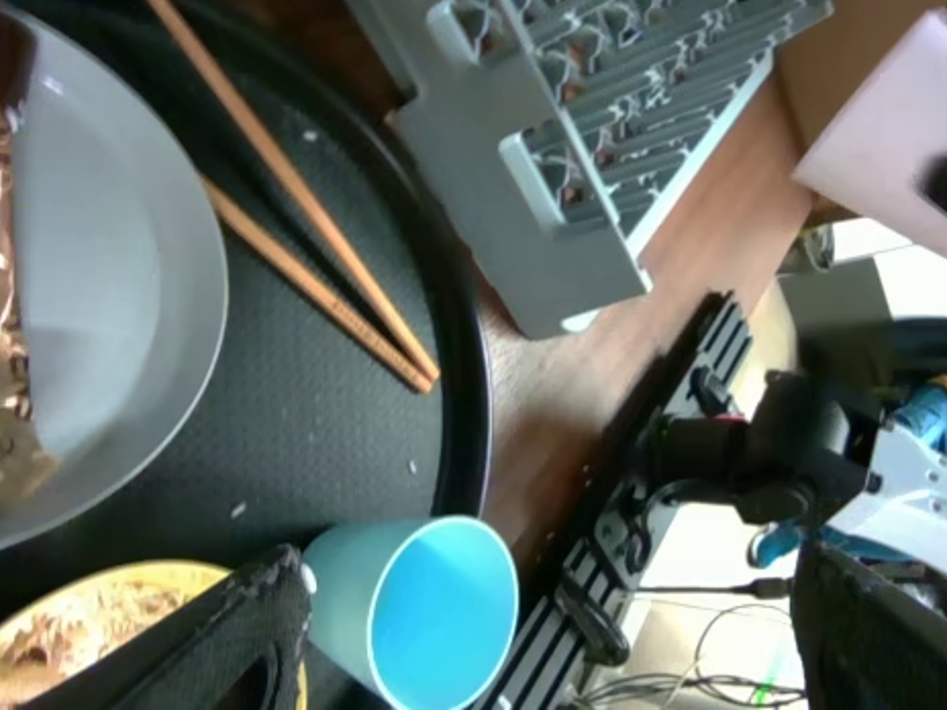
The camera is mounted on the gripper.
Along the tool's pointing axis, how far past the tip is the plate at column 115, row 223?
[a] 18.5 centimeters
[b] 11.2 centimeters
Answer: a
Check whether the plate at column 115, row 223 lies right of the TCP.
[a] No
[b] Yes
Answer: a
